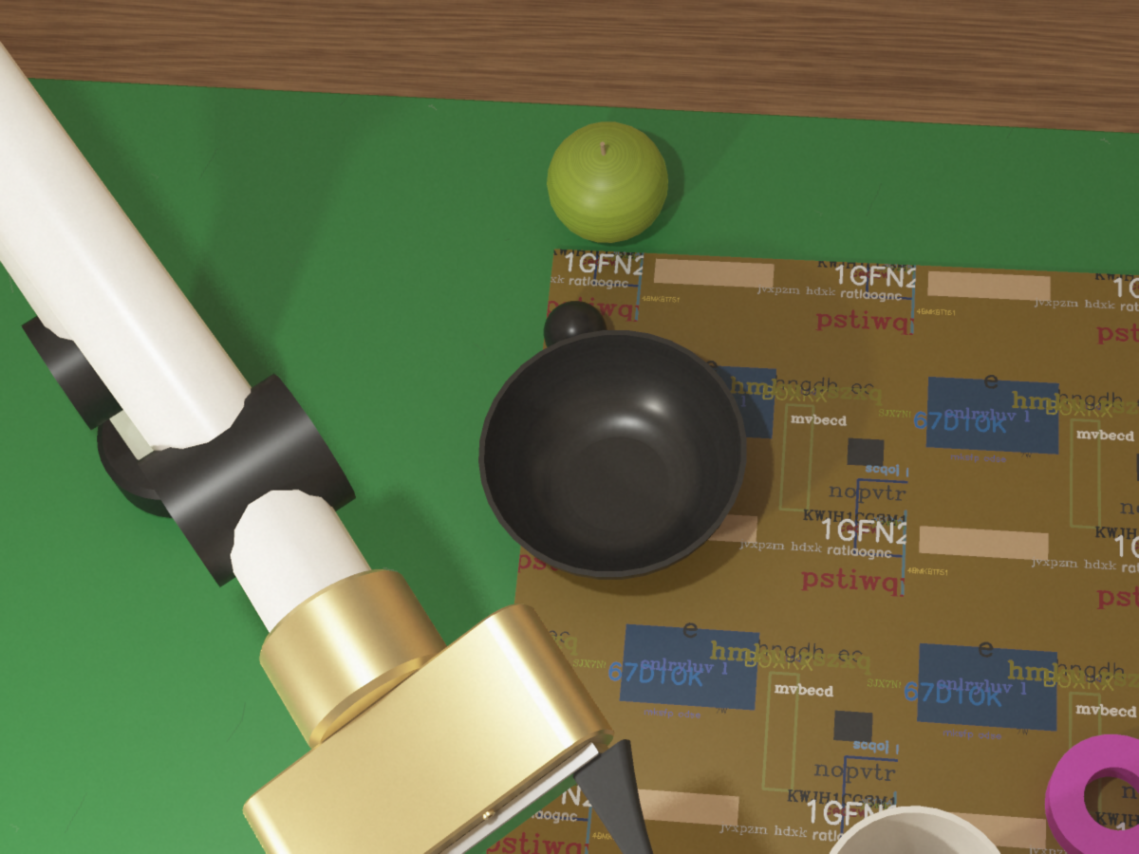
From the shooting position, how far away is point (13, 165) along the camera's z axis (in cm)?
87.4

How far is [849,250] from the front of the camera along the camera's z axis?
122.2 cm

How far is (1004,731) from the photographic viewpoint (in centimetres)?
110.0

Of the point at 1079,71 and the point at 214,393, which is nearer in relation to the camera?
the point at 214,393

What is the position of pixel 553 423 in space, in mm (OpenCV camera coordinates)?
(-9, -2, 1177)

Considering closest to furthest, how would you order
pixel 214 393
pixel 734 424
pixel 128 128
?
pixel 214 393 < pixel 734 424 < pixel 128 128

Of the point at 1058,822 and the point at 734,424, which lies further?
the point at 734,424

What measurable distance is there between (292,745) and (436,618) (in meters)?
0.101

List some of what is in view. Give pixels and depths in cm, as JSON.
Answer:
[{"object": "bowl", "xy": [612, 454], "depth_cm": 117.7}]

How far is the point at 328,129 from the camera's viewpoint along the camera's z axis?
128.5 cm

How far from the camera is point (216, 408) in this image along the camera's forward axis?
2.869 feet

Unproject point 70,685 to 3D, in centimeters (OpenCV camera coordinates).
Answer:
(-26.8, 13.9, 115.6)

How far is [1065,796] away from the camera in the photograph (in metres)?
1.065

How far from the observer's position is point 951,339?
1.192 metres

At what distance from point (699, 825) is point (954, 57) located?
3.684 ft

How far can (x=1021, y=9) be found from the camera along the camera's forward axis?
2041mm

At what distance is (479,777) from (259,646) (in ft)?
1.190

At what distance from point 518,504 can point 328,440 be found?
12.3 centimetres
